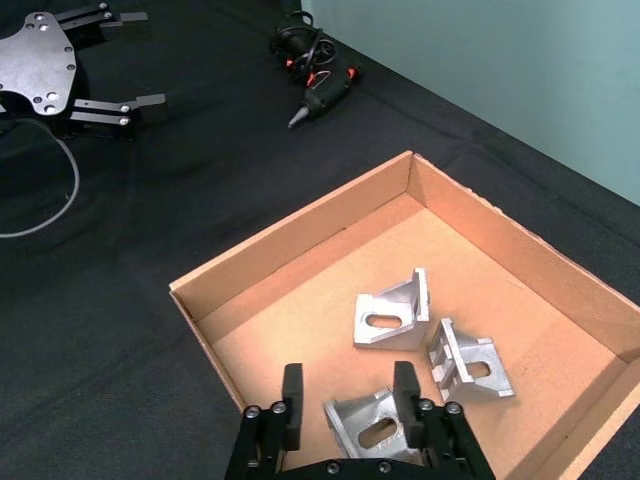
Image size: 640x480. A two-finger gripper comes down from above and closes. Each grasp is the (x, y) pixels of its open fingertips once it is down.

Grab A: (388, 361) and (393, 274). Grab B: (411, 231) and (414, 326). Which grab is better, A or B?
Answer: A

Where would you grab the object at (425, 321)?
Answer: [[392, 268], [402, 374]]

